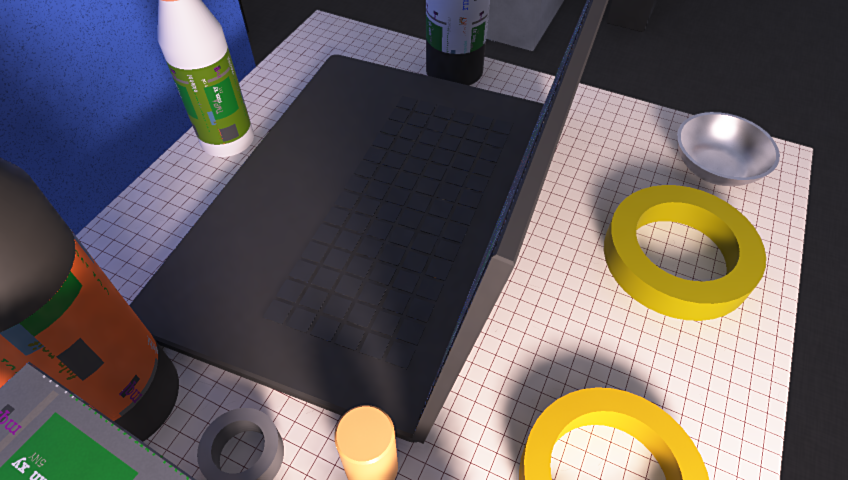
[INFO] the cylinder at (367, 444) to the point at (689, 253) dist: 11.9 in
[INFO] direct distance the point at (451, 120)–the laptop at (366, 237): 6.1 in
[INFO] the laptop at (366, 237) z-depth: 18.1 in
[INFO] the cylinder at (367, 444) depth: 12.3 in
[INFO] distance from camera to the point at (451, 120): 21.5 in
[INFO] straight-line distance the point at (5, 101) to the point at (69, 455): 17.9 in
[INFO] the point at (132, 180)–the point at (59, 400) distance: 21.3 in
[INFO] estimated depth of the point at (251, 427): 14.7 in
